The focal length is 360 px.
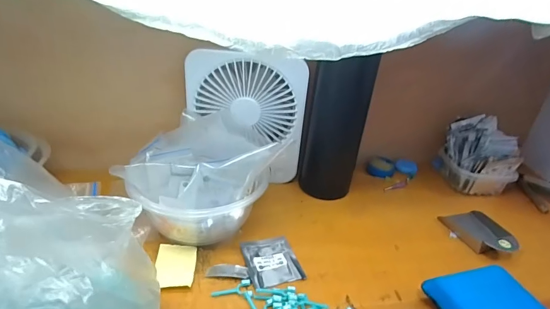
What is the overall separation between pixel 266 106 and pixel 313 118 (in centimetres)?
5.5

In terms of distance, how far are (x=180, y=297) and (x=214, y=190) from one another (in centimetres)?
9.4

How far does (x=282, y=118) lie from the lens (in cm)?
40.9

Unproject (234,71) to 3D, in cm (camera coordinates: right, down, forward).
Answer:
(-4.3, -8.7, 38.0)

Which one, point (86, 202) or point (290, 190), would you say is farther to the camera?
point (290, 190)

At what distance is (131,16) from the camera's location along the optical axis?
0.852ft

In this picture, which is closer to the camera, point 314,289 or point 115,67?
point 314,289

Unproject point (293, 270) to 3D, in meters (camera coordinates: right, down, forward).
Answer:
(0.017, 0.108, 0.336)

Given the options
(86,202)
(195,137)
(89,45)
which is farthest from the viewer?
(89,45)

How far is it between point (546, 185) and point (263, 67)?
0.40m

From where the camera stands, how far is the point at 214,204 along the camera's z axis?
33.7 centimetres

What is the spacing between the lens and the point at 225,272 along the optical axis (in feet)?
1.08

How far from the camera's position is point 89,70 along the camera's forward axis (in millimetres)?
411

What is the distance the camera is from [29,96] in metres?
0.40

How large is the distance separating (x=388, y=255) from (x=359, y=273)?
0.140 ft

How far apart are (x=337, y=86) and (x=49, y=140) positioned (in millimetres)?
325

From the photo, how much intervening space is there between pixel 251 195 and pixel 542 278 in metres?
0.29

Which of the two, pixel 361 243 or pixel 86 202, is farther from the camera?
pixel 361 243

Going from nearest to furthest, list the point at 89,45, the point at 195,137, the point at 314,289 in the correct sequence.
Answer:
1. the point at 314,289
2. the point at 195,137
3. the point at 89,45

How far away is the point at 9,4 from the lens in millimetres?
367

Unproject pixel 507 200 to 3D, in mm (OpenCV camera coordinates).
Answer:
(296, 58, 462)

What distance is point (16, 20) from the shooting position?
375 mm

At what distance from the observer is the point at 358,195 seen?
447 millimetres
